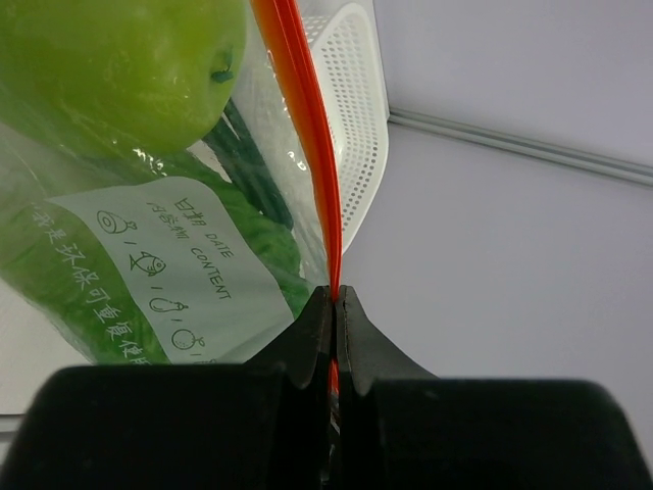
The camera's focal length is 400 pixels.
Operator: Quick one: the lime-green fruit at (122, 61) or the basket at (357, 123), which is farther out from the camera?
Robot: the basket
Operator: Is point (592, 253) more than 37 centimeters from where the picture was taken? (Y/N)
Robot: Y
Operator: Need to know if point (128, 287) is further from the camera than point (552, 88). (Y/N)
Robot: N
